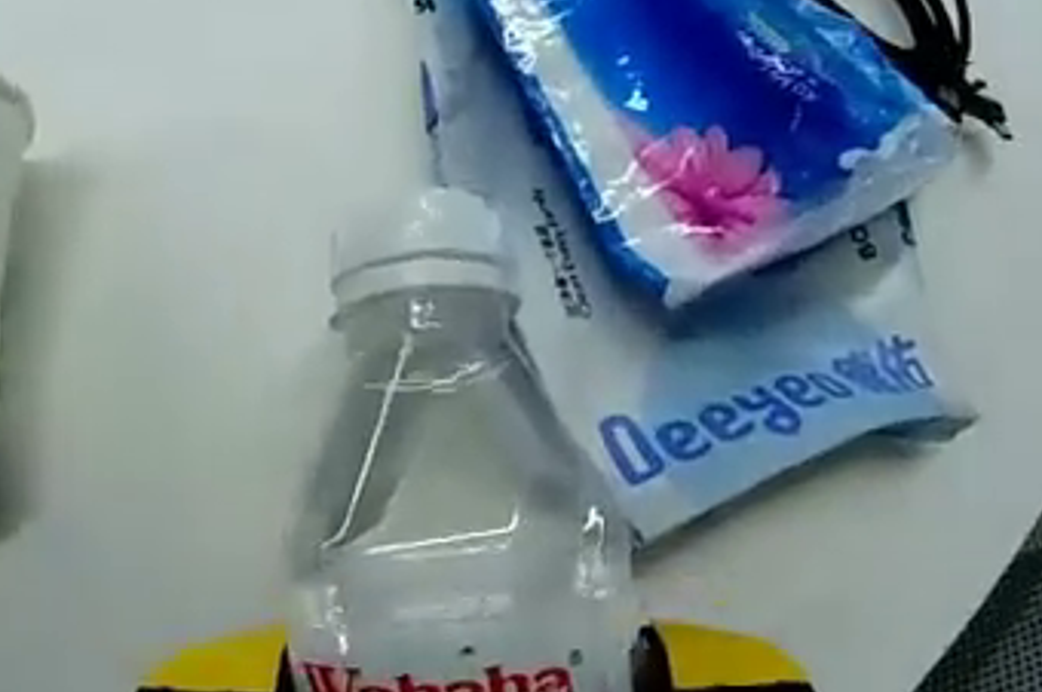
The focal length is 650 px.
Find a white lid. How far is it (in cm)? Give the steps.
Pixel: (439, 240)
Opposite edges: (336, 251), (504, 239)
Span in pixels = √((504 − 336)² + (251 − 239)²) = 168 px
True span ≈ 2.5 cm
Depth = focal length × true span / span in pixels = 650 × 2.5 / 168 = 9.7 cm
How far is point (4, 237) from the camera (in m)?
0.115
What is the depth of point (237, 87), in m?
0.150
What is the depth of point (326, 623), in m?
0.082
